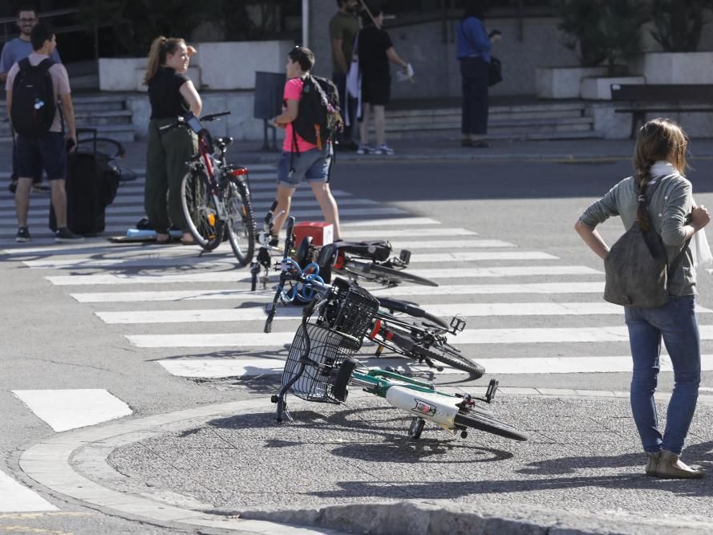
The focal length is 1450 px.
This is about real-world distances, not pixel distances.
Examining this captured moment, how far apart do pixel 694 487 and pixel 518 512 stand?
4.30 ft

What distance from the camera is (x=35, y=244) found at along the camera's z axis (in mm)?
14282

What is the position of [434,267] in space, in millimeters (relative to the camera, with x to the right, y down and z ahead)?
(692, 0, 12941)

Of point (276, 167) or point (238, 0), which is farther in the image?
point (238, 0)

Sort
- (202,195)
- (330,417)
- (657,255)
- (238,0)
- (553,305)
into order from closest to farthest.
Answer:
(657,255), (330,417), (553,305), (202,195), (238,0)

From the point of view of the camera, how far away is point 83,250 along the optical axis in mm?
13863

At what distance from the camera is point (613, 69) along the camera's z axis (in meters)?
26.8

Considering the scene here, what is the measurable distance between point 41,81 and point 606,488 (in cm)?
877

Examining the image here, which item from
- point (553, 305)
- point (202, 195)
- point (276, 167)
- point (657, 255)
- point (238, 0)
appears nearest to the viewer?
point (657, 255)

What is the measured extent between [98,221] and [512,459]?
339 inches

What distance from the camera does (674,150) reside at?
21.3ft

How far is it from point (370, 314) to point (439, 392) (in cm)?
61

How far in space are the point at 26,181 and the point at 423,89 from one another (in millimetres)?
16797

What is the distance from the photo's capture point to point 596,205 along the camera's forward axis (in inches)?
263

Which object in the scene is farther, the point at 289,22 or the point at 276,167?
the point at 289,22

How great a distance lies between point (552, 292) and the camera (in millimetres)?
11750

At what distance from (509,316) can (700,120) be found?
15.6 meters

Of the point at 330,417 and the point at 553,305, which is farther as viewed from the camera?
the point at 553,305

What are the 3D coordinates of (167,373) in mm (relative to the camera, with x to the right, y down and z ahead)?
(-1156, 647, 8877)

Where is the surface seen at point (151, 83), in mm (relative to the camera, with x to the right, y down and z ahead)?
(-1899, -1706, 13499)

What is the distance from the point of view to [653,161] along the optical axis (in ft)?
21.4

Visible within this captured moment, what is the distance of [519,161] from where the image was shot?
71.3 feet

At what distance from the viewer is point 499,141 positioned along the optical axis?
80.4ft
